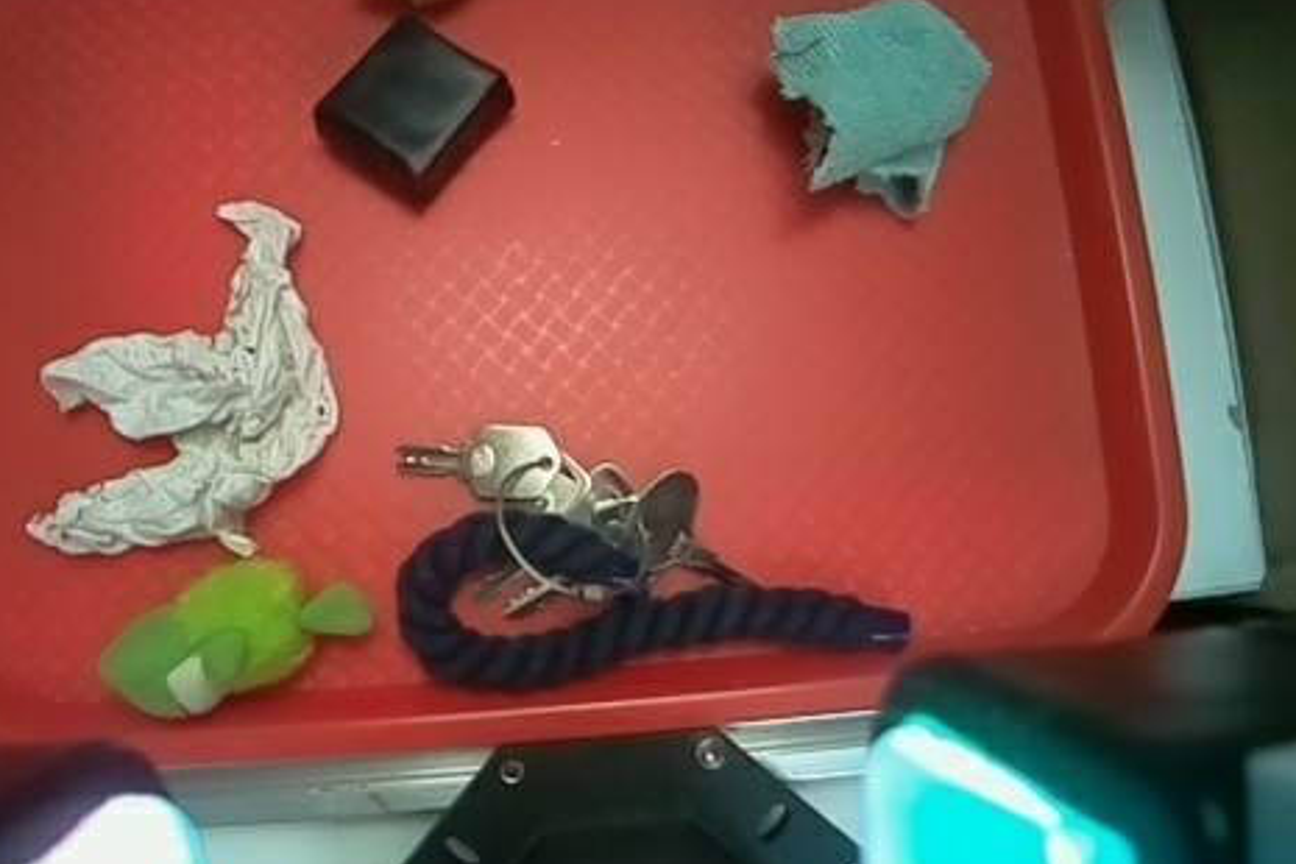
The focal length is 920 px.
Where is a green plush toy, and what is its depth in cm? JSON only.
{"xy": [218, 634], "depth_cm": 26.8}
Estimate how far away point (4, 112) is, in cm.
30.0
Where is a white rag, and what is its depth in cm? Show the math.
Location: (196, 411)
Edge pixels: (43, 379), (330, 379)
Span in the image = 330 - 43 = 287 px
Physical span: about 9.0 cm
Depth = focal length * physical span / span in the image = 920 * 9.0 / 287 = 28.9 cm
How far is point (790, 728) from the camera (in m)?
0.280
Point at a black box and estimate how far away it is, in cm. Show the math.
Location: (413, 110)
Edge pixels: (360, 169), (462, 50)
Span in the image = sqrt((462 - 360)^2 + (169 - 50)^2) = 157 px
Physical span: about 4.8 cm
Depth = focal length * physical span / span in the image = 920 * 4.8 / 157 = 28.1 cm
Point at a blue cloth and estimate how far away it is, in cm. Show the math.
Location: (879, 90)
Edge pixels: (867, 4), (914, 217)
Span in the image = sqrt((914 - 867)^2 + (217 - 4)^2) = 218 px
Physical span: about 6.7 cm
Depth = focal length * physical span / span in the image = 920 * 6.7 / 218 = 28.3 cm
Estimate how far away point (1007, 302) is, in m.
0.301
